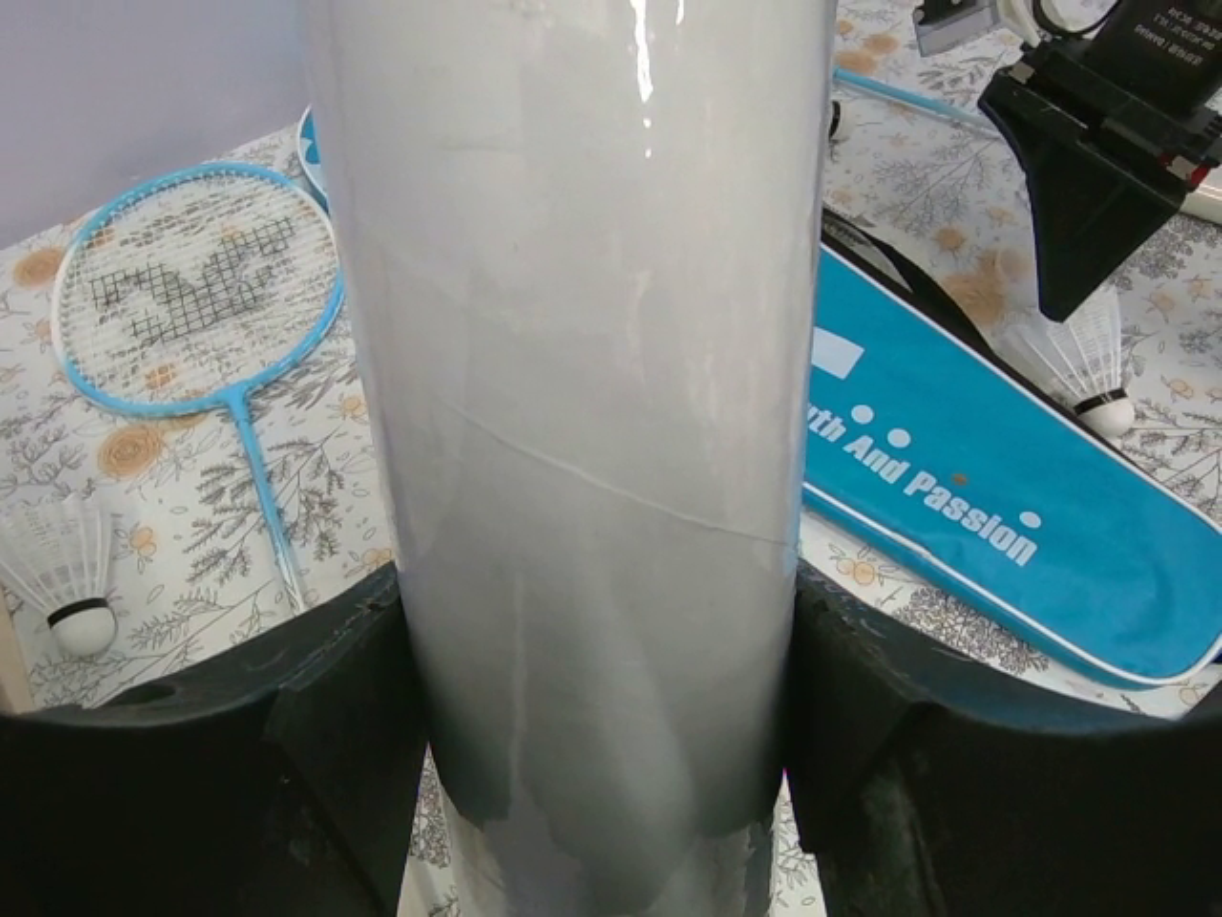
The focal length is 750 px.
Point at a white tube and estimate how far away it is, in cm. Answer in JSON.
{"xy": [575, 186], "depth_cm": 7.0}
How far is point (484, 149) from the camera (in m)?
0.069
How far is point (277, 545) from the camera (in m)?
0.405
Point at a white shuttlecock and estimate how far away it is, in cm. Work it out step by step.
Pixel: (52, 543)
Opposite edges: (52, 502), (60, 645)
Apparent size = sqrt((60 - 52)^2 + (645 - 502)^2) = 143 px
True size: about 7.5 cm
Distance from the camera = focal length * true size / apparent size = 750 * 7.5 / 143 = 39.3 cm
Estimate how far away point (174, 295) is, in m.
0.514
